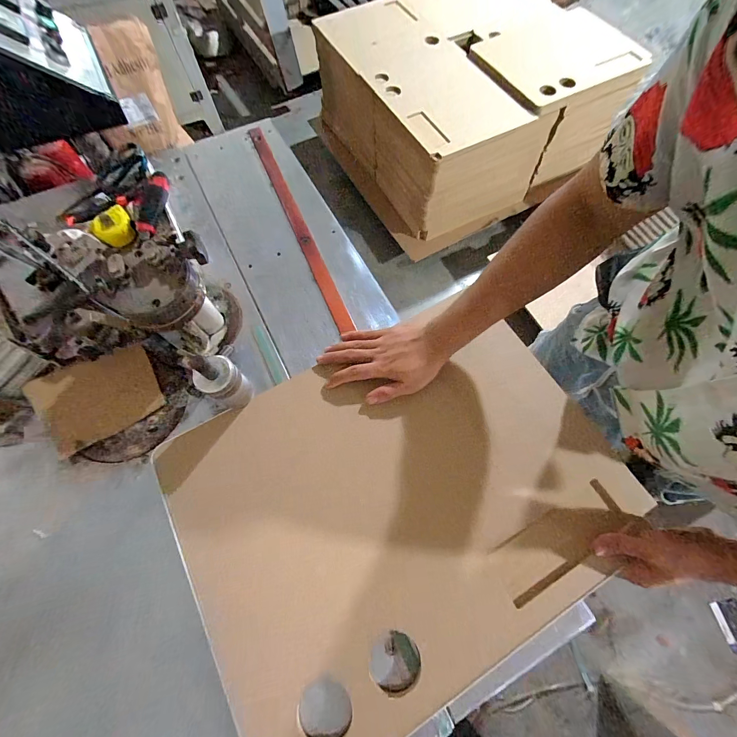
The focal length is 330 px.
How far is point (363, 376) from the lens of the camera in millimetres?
515

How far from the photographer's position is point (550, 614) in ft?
1.39

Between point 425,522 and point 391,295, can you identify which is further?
point 391,295

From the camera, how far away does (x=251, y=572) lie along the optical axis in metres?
0.43

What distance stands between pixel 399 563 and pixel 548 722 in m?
1.10

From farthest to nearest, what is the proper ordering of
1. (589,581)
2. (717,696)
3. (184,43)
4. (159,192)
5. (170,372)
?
(184,43) → (717,696) → (159,192) → (170,372) → (589,581)

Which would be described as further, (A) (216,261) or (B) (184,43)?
(B) (184,43)

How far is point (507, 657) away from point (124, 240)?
2.899 ft

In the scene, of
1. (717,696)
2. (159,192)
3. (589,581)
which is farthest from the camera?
(717,696)

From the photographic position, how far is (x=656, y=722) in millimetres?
944

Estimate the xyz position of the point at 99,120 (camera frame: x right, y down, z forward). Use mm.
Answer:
(-501, -463, 617)

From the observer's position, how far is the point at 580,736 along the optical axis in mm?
974

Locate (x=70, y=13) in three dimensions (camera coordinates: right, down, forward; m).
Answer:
(-0.974, -1.161, 1.083)

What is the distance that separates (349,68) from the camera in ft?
4.72

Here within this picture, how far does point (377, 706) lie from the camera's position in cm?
39.1

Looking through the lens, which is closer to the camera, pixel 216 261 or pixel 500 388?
pixel 500 388

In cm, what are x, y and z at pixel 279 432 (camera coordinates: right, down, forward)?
(-14.1, 10.1, 52.6)

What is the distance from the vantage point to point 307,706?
38.8 cm

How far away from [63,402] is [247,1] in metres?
2.00

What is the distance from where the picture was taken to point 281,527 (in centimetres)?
46.4

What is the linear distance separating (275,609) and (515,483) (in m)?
0.36

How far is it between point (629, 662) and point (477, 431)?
1173mm

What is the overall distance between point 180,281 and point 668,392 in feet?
1.95
